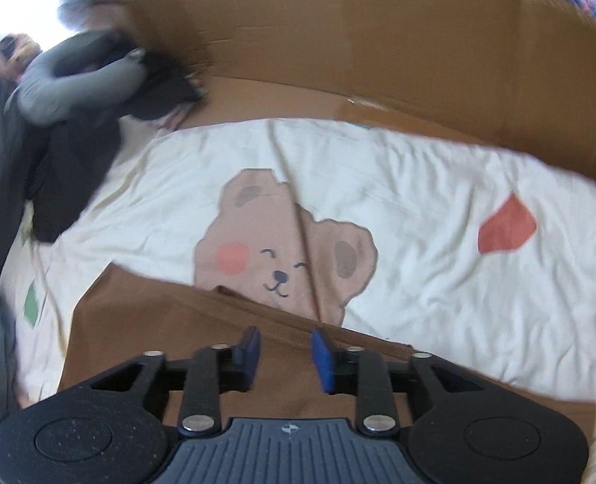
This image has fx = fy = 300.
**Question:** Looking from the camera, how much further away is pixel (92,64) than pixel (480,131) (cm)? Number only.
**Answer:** 17.5

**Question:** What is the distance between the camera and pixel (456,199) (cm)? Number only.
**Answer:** 29.3

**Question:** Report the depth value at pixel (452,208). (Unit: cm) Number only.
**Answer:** 29.0

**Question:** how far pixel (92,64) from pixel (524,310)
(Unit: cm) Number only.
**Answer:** 86.9

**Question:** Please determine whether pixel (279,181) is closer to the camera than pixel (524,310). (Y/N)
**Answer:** N

